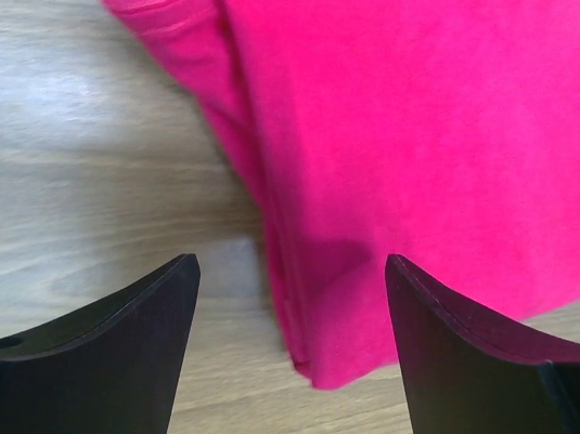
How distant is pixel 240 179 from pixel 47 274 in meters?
0.081

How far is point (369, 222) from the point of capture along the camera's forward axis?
15.6 centimetres

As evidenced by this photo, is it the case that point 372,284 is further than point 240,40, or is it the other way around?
point 372,284

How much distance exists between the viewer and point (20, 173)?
0.151 m

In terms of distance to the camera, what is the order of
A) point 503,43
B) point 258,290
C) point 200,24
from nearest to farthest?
point 200,24 < point 503,43 < point 258,290

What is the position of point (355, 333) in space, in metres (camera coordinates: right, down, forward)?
(0.026, 0.046, 0.167)

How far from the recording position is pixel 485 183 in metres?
0.168

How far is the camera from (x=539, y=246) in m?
0.184

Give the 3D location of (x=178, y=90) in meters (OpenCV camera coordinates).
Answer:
(-0.041, -0.047, 0.158)

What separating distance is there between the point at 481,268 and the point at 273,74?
117 millimetres

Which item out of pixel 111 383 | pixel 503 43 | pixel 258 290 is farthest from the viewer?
pixel 258 290

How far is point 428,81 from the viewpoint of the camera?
0.493 feet

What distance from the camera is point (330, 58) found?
0.137 meters

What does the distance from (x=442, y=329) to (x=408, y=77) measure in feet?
0.310

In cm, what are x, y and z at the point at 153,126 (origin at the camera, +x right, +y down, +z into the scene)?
(-5.1, -3.4, 15.9)

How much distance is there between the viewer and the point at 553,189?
0.182 meters

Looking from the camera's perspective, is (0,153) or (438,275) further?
(438,275)

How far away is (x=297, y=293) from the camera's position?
0.531 ft

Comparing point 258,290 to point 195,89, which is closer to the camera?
point 195,89

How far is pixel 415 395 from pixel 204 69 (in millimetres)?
115

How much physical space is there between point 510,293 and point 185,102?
0.519 ft

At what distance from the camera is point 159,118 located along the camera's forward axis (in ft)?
0.521

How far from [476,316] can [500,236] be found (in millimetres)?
101
